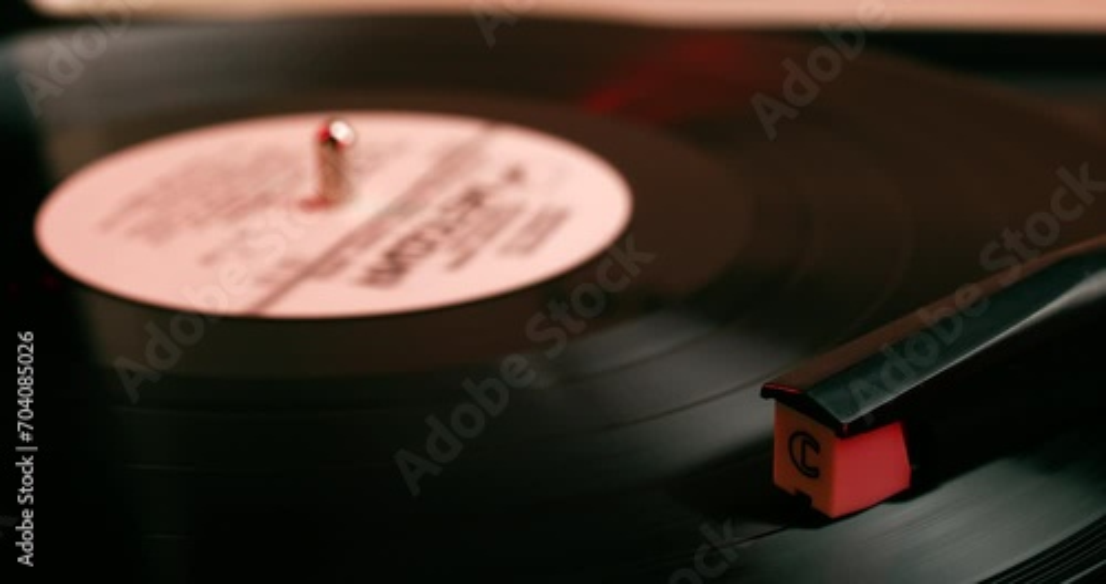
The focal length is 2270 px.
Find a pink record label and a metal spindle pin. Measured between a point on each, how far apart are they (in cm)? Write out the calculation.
Pink record label: at (346, 248), depth ≈ 36.9 cm
Metal spindle pin: at (335, 160), depth ≈ 38.3 cm
Gap in the image plane ≈ 1.6 cm
Depth gap = 38.3 - 36.9 = 1.4 cm
Straight-line distance = √(gap in the image plane² + depth gap²) = √(1.6² + 1.4²) = 2.1 cm
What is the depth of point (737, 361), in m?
0.317
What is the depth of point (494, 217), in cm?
38.2
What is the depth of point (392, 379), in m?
0.312
